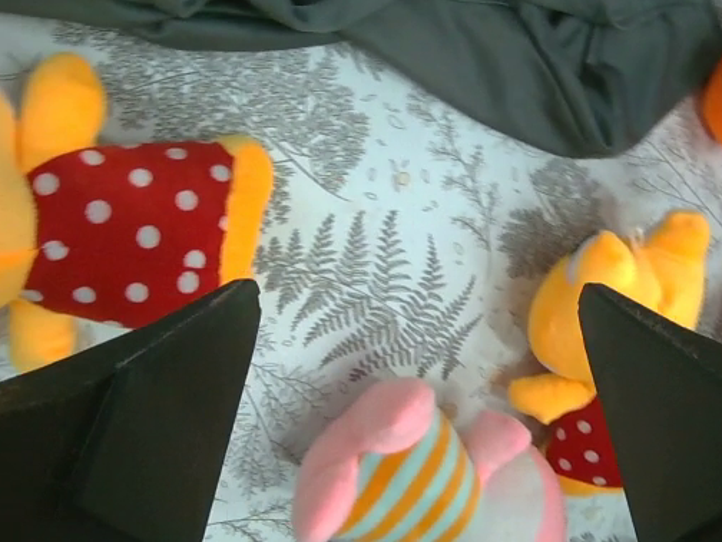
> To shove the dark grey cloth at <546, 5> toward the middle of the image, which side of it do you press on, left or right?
right
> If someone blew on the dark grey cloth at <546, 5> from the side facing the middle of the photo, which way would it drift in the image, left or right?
right
